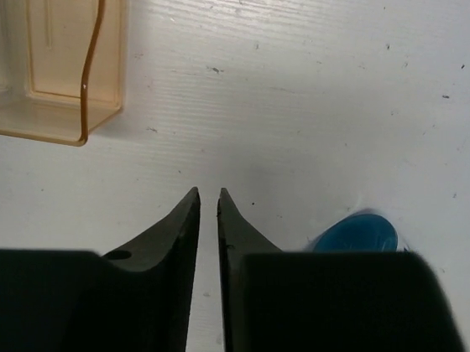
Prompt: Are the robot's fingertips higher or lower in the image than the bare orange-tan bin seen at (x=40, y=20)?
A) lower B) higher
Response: A

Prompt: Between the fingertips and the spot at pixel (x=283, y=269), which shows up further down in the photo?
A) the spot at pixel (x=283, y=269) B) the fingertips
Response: A

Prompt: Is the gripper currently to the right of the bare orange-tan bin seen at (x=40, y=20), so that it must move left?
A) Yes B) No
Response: A

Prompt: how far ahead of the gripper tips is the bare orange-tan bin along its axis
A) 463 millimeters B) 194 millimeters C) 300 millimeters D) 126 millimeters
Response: D

